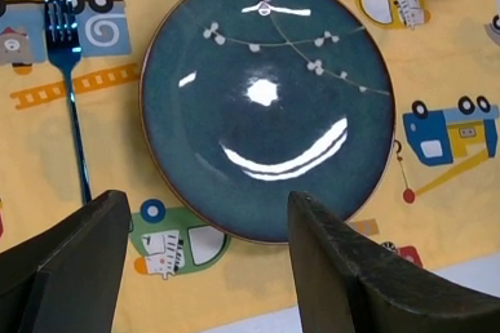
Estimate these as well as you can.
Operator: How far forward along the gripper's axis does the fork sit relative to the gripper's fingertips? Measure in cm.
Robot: 20.5
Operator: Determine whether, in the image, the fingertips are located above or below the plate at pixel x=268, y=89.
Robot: Below.
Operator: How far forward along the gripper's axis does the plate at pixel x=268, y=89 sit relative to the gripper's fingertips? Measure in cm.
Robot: 21.2
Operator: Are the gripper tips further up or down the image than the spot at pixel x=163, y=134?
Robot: Down.
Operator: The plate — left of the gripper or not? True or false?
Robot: False.
